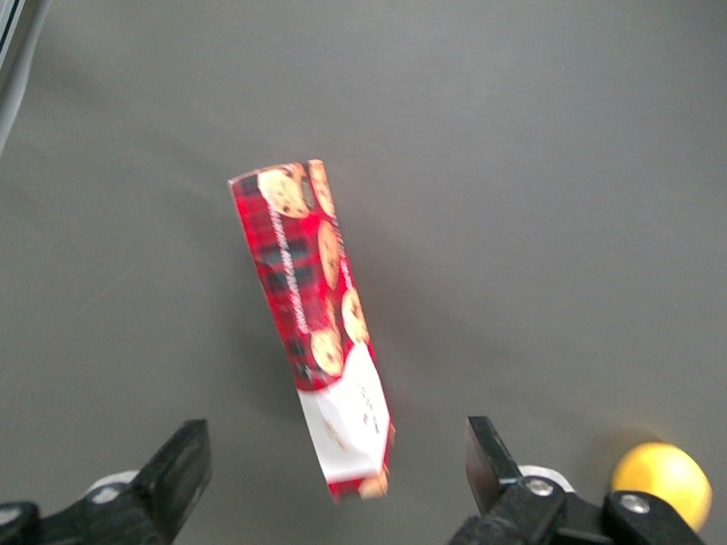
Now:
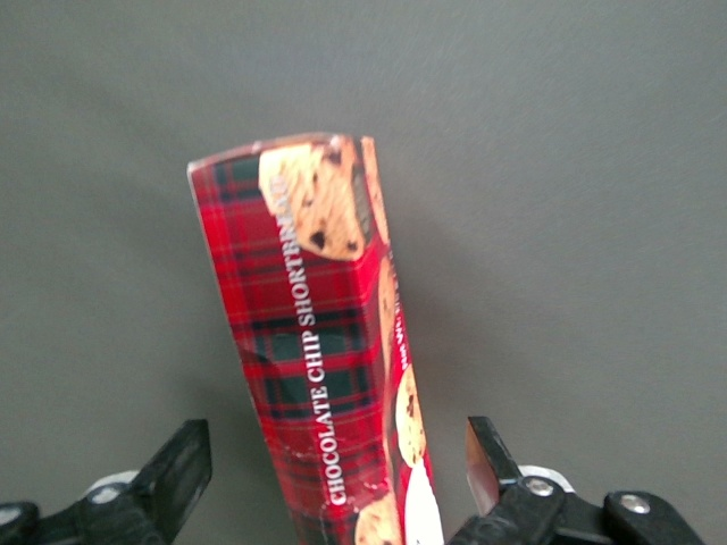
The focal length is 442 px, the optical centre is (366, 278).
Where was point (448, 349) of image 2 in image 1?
[363, 266]
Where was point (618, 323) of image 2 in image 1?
[454, 243]
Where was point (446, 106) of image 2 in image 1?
[346, 132]
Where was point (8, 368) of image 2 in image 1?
[117, 299]
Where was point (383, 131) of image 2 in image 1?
[314, 148]
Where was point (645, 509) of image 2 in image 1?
on the gripper
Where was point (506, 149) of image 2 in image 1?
[379, 152]
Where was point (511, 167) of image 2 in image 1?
[384, 162]
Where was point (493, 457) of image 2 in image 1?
on the gripper
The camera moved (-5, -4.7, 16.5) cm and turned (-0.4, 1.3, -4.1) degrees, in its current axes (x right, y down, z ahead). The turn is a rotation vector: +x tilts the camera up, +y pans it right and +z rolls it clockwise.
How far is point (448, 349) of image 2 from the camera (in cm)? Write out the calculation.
Same point in image 1: (363, 266)
Lens distortion: small
With the camera's turn undone = (363, 266) rotated by (0.4, -1.3, 4.1) degrees = (354, 262)
Shift in x = 354 - 448 = -94 px
Pixels from centre = 354 - 366 = -12 px
Depth = (focal length * move right - pixels from centre * move ahead) / shift = (442 * (-5) - (-12) * 16.5) / (-94) = (-2210 - (-198)) / (-94) = -2012 / (-94) = 21.4 cm
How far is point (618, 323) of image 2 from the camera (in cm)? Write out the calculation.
Same point in image 1: (454, 243)
Lens distortion: small
With the camera's turn undone = (454, 243) rotated by (0.4, -1.3, 4.1) degrees = (446, 246)
Shift in x = 446 - 618 = -172 px
Pixels from centre = 446 - 366 = 80 px
Depth = (focal length * move right - pixels from centre * move ahead) / shift = (442 * (-5) - 80 * 16.5) / (-172) = (-2210 - 1320) / (-172) = -3530 / (-172) = 20.5 cm
